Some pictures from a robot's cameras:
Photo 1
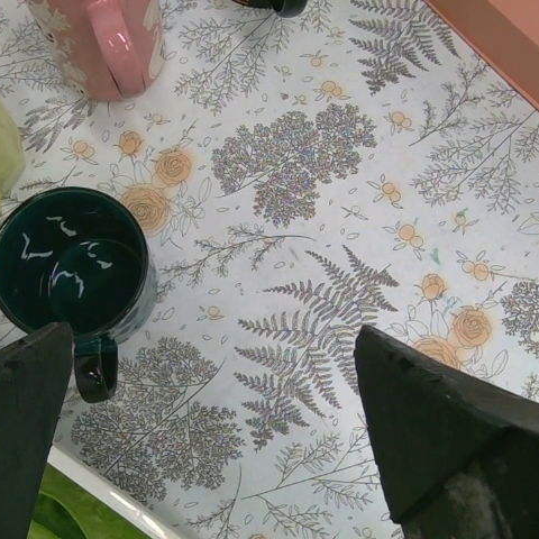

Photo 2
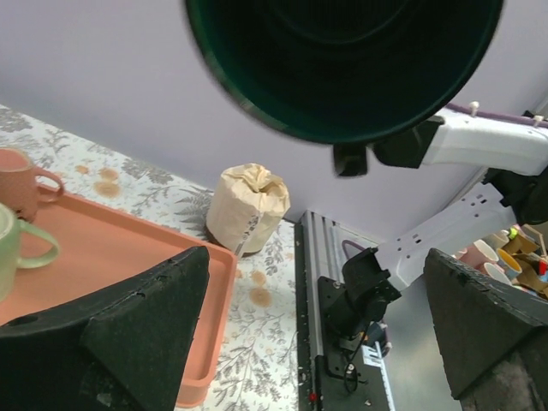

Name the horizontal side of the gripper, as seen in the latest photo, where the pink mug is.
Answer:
left
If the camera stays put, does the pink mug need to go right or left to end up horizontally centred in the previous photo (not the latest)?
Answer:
right
